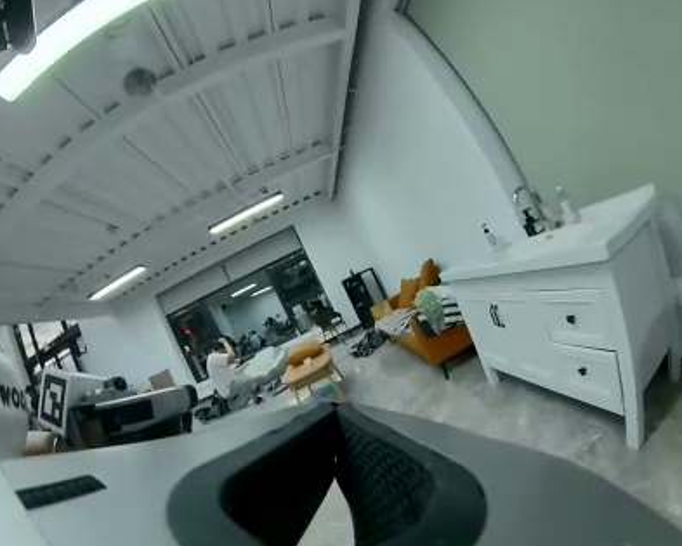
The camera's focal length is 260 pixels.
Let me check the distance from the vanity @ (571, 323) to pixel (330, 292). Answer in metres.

4.18m.

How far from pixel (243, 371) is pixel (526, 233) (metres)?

4.28m.

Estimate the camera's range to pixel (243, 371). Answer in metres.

4.06m.

